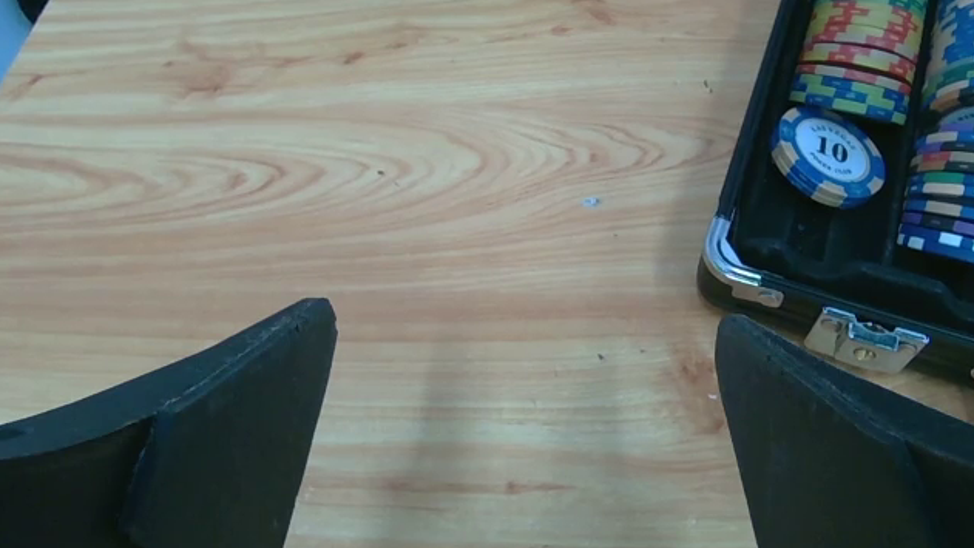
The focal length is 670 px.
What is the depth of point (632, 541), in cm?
19.5
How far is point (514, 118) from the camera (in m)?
0.281
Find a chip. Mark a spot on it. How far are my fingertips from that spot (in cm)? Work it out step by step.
Where the fingertips would meet: at (524, 324), depth ≈ 14.9 cm
Chip: at (826, 156), depth ≈ 22.1 cm
Ahead = object depth − fingertip depth = 22.1 − 14.9 = 7.2 cm
Right of the fingertips ≈ 10.0 cm
Down from the fingertips ≈ -4.7 cm
Distance = √(ahead² + right² + down²) = √(7.2² + 10.0² + (-4.7)²) = 13.2 cm
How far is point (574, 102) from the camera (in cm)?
28.2
